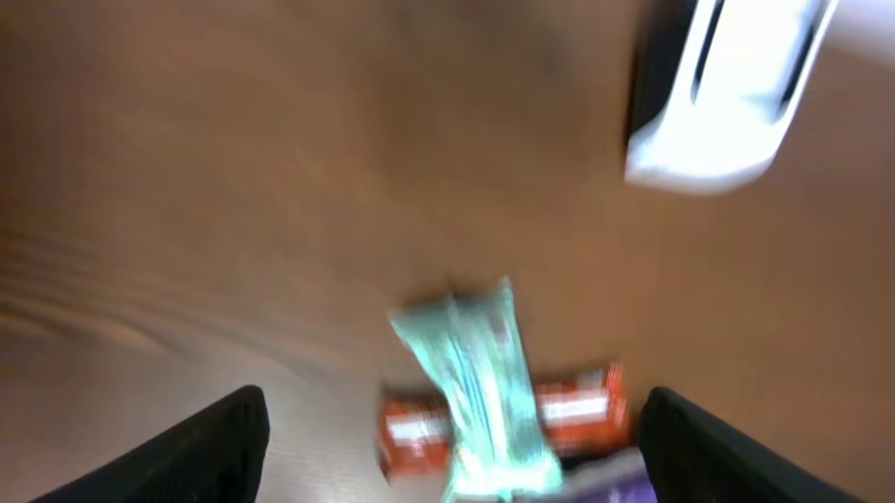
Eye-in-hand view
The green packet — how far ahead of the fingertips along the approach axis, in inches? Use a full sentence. Looking down the gripper's axis, the fingertips are behind the green packet by 6.2 inches.
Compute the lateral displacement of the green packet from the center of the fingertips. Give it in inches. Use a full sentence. The lateral move that lines the hand up with the green packet is 0.2 inches to the right.
